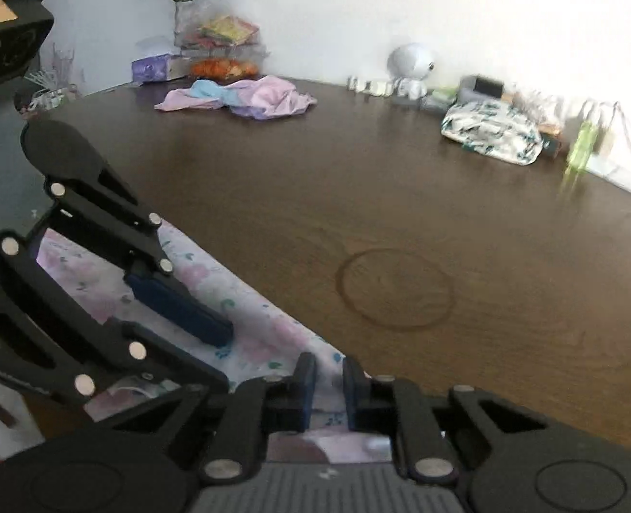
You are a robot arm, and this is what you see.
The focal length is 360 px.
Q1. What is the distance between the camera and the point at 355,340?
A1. Roughly 194 mm.

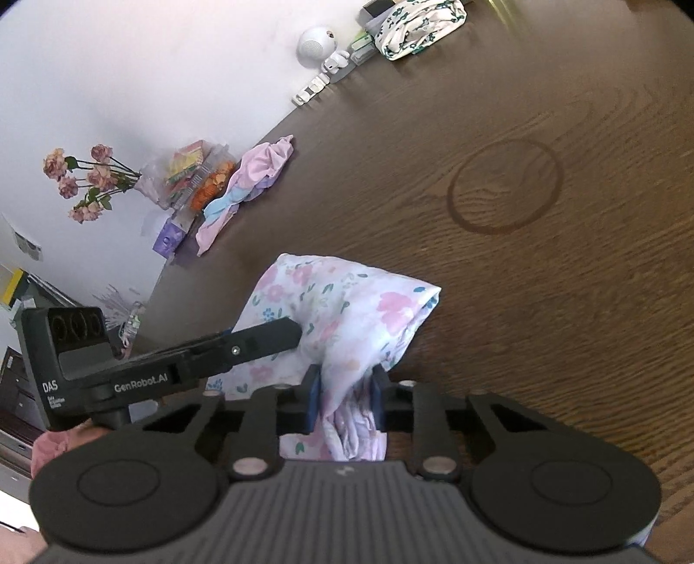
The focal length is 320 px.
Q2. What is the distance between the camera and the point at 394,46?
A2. Roughly 379 mm.

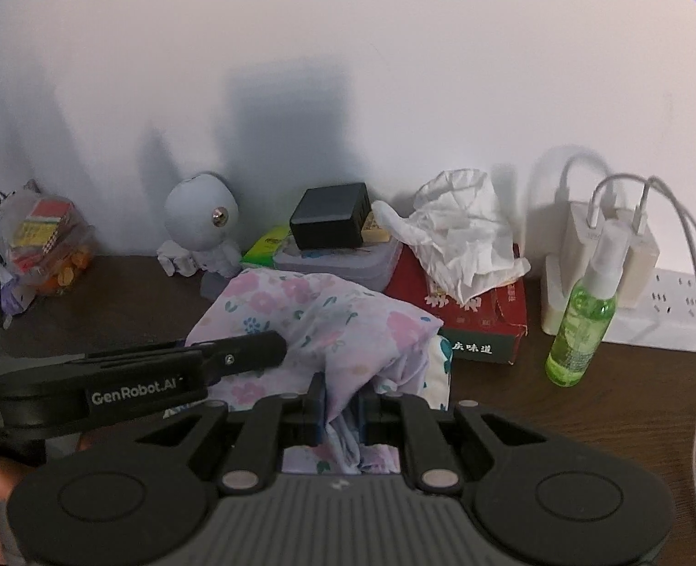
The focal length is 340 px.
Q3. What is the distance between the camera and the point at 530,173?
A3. Roughly 226 mm.

